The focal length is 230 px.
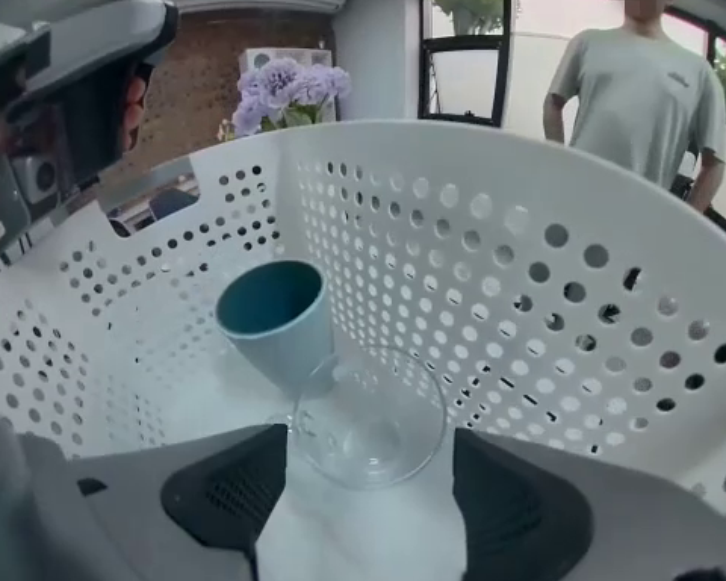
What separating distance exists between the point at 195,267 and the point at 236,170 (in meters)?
0.091

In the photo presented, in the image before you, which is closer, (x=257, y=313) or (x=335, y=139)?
(x=335, y=139)

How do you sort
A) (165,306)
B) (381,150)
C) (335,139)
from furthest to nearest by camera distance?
(165,306) > (335,139) > (381,150)

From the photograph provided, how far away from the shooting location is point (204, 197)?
0.549ft

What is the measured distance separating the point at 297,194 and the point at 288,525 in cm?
27.6

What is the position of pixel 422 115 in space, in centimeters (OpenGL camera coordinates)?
(67.9, 208.3, -235.7)

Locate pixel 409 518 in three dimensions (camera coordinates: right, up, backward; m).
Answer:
(0.033, -0.165, -0.117)

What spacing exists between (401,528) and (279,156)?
0.320 m

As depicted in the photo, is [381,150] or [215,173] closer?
[381,150]

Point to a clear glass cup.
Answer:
(368, 416)

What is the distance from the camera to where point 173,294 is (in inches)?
6.93

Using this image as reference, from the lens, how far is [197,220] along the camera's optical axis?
170 mm

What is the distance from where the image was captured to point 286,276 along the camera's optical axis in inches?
7.00

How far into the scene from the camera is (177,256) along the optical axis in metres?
0.169

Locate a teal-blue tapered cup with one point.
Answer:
(276,316)

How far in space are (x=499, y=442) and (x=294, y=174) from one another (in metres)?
0.228

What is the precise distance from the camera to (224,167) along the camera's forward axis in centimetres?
16.7

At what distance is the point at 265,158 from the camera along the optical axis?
0.184 meters

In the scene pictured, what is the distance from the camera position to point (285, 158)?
18.8cm

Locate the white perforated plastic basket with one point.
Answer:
[569, 285]
